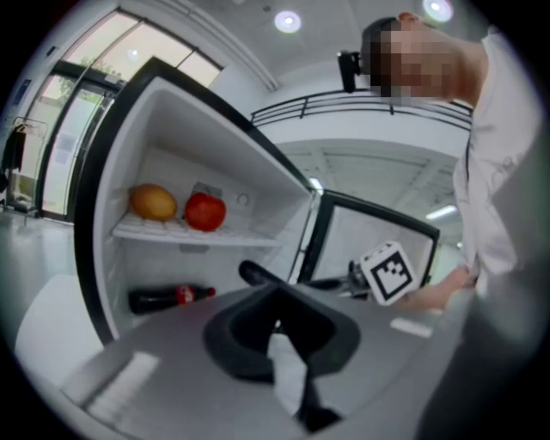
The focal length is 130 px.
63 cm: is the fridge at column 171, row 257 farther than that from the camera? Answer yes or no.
No
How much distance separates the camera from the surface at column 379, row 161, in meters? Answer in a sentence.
Relative to the camera, the surface at column 379, row 161 sits at a depth of 1.834 m.
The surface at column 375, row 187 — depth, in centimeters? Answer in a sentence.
The surface at column 375, row 187 lies at roughly 269.6 cm from the camera.
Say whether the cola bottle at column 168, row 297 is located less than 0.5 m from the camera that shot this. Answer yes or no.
Yes
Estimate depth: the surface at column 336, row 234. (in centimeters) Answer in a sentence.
Along the camera's viewing axis, the surface at column 336, row 234 is 31.8 cm out.
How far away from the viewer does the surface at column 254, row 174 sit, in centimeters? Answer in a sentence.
The depth of the surface at column 254, row 174 is 28.1 cm.
